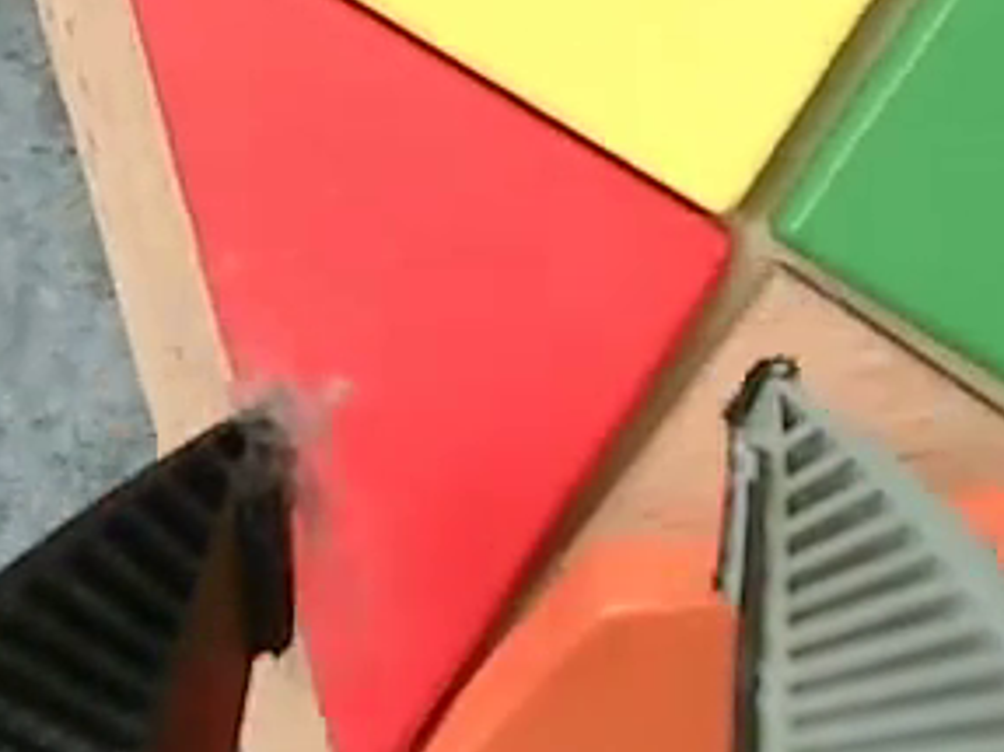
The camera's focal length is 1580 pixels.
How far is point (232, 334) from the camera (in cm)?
15.2
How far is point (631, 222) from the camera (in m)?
0.14
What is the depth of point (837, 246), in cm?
13.9
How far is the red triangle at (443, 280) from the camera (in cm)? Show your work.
Physical size ≈ 4.7 cm
Edge pixels: (225, 339), (701, 212)
Size in the image = sqrt((701 - 225)^2 + (339 - 212)^2) = 493 px
Depth = focal length * physical size / size in the image = 1580 * 4.7 / 493 = 15.1 cm
